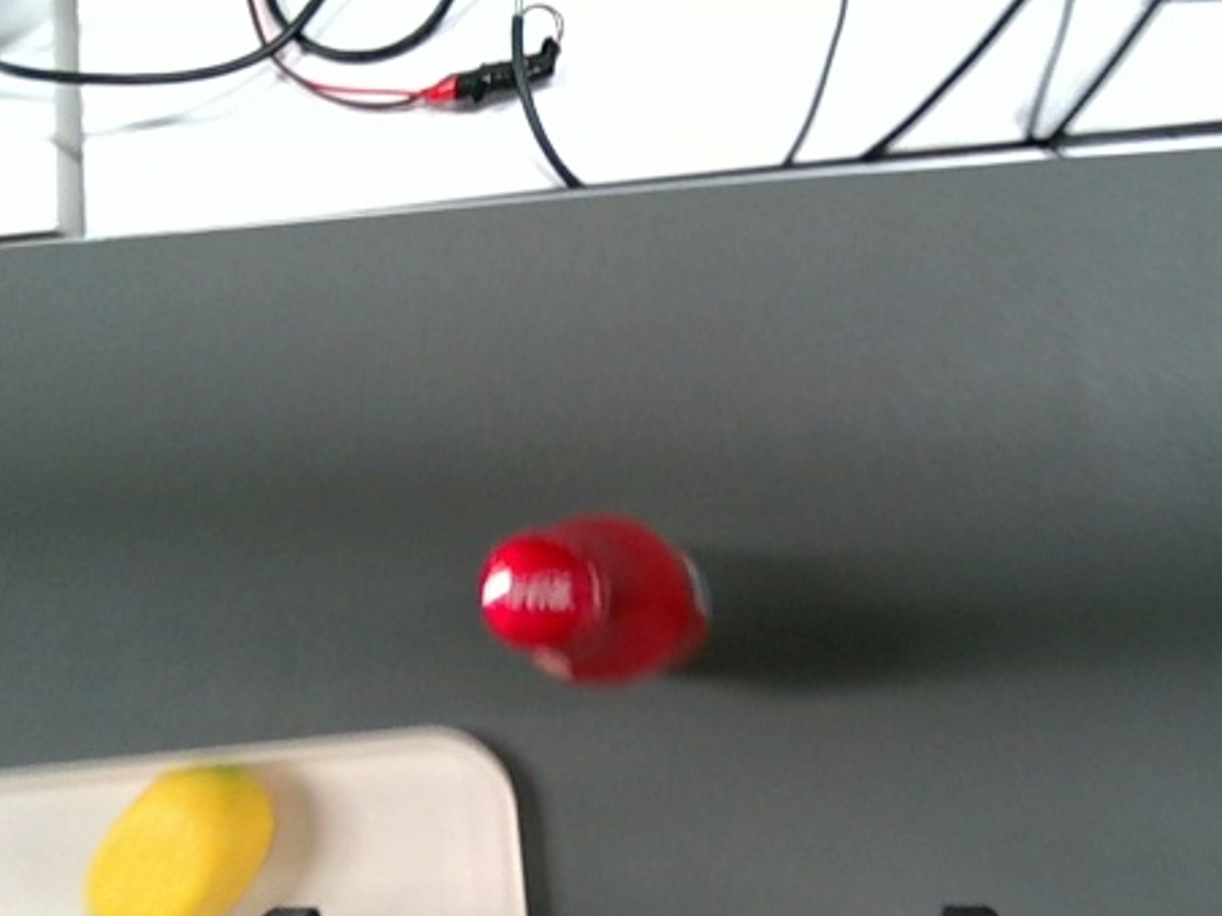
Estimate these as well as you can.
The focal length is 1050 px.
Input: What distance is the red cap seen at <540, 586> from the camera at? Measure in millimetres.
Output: About 246 mm.
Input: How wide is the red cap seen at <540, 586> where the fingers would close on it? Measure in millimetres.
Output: About 28 mm.
